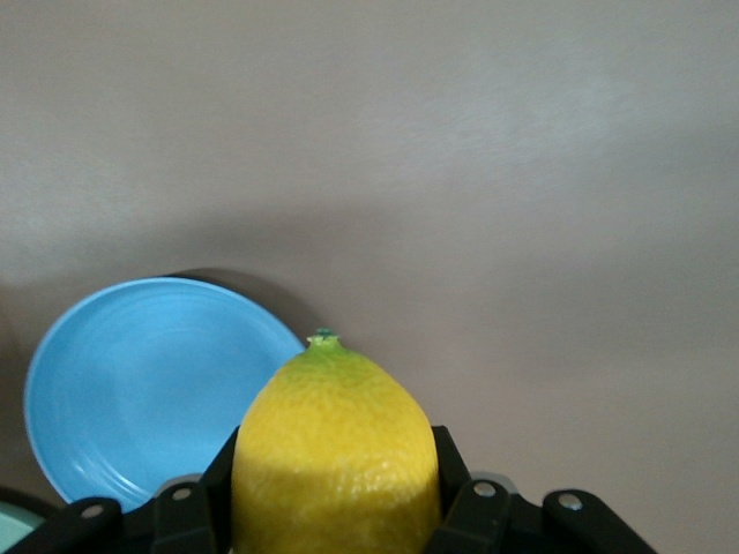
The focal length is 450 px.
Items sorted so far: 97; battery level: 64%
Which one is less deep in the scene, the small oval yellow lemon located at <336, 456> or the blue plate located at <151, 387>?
small oval yellow lemon

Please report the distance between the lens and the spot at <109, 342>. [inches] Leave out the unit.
11.6

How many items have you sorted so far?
I have sorted 97 items so far.

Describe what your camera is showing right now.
A yellow lemon with a greenish tip sits between the black gripper jaws, with a round blue plate behind it on a plain greyish surface.

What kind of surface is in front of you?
It is a plain, smooth greyish-beige surface with soft shadows on it.

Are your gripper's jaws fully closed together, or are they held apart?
Held apart, around an object

